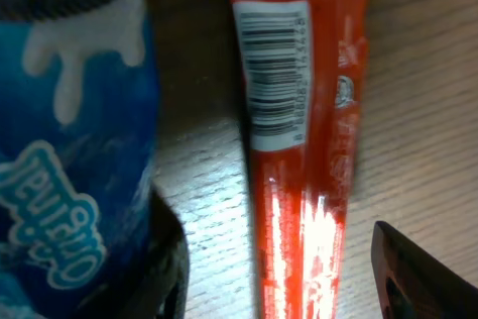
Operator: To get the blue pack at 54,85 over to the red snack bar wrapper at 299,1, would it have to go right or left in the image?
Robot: right
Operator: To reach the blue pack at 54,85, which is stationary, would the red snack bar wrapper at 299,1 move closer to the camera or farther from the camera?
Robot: closer
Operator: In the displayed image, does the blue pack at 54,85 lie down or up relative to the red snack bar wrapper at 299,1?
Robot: down
